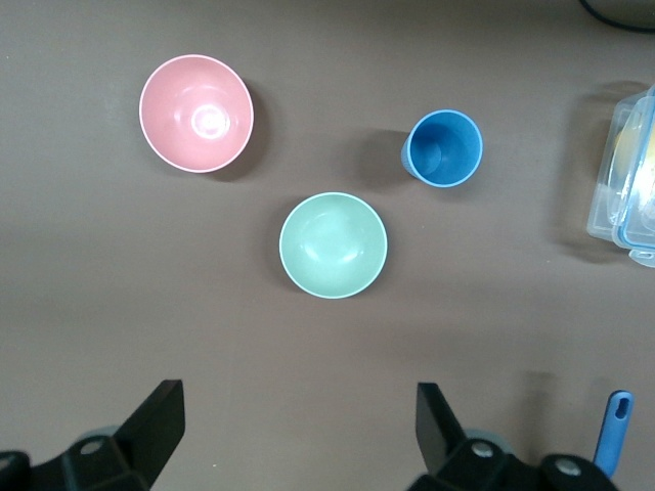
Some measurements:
> How far is pixel (x=204, y=359) located from pixel (x=20, y=95) in centimetres? Don't use digits.
forty-three centimetres
> In this picture, how far from the camera is pixel (x=204, y=359) in centimetres? Don't use digits.
fifty-seven centimetres
> Is the distance from the camera to pixel (x=20, y=95) smaller than the distance from the camera to pixel (x=341, y=467)? Reply YES or NO.
YES
> What's the depth of pixel (x=274, y=149) in this frame in centimetres? Don't use digits.
fifty-three centimetres
> Using depth, how far is pixel (x=341, y=467) from pixel (x=274, y=149) in centimetres? Don't use digits.
forty-nine centimetres
> How much distance separates the camera from pixel (x=588, y=100) in centimetres? Don't use digits.
fifty-three centimetres
> between pixel (x=588, y=428) and pixel (x=506, y=51) which is further from camera
pixel (x=588, y=428)
